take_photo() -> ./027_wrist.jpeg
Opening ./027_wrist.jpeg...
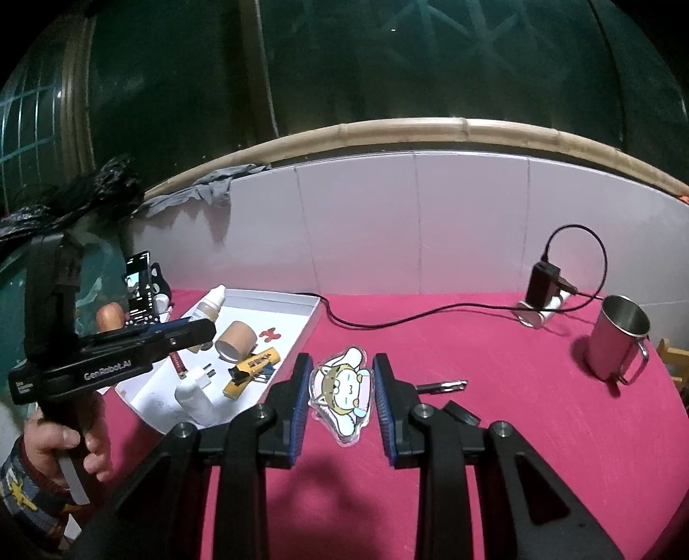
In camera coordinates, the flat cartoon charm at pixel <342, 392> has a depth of 4 inches.
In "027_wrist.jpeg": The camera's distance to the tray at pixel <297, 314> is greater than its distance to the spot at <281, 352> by 3 inches.
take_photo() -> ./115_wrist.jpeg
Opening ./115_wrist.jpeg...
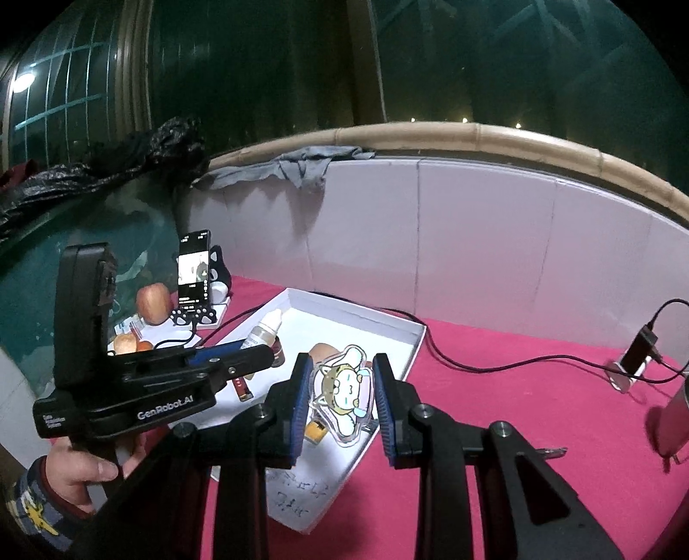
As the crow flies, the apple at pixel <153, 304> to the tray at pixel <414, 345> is 19 inches.
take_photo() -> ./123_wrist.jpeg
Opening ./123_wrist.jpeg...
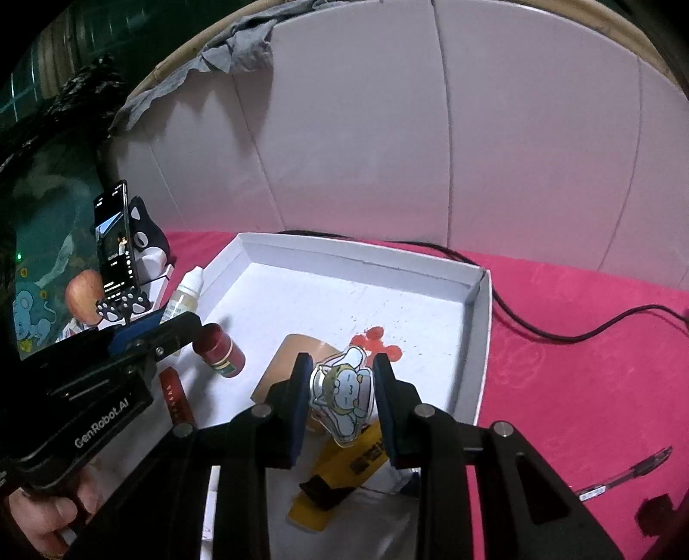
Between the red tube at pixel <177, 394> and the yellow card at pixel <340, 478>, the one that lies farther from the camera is the red tube.
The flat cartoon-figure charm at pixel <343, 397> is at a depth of 4 inches.
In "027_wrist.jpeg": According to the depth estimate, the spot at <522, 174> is 13 inches from the camera.
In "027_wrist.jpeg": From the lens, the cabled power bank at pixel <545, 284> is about 12 inches away.
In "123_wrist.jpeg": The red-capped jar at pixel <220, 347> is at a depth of 7 inches.
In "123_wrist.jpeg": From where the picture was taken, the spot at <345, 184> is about 10 inches away.
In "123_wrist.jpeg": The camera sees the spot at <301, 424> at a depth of 3 inches.
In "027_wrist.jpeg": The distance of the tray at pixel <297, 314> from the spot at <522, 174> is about 18 inches.
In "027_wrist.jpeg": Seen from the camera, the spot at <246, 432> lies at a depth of 3 inches.
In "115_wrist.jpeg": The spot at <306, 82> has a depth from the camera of 16 inches.
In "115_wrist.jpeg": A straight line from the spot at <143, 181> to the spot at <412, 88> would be 23 inches long.
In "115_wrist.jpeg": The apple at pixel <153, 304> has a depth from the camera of 17 inches.
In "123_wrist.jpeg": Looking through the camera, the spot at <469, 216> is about 9 inches away.
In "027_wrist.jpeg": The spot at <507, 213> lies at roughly 14 inches from the camera.
